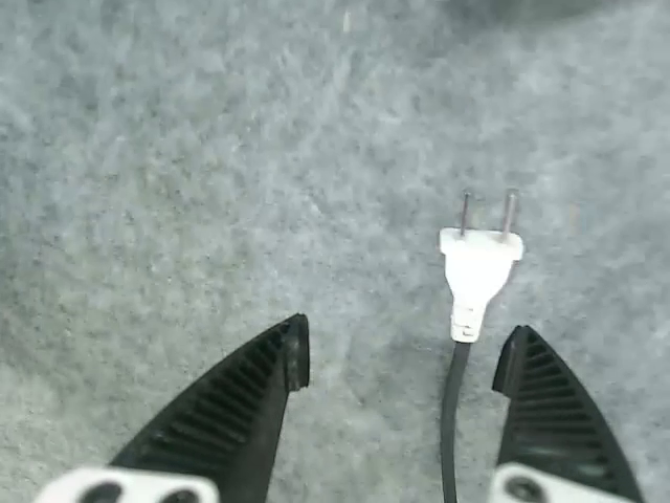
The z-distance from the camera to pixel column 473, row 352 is 0.17 m.
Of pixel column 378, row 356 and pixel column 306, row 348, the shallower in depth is pixel column 306, row 348.
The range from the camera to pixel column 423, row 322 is 0.17 m.
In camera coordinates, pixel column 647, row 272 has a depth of 0.15 m.
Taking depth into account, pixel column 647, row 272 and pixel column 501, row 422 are 0.08 m apart.
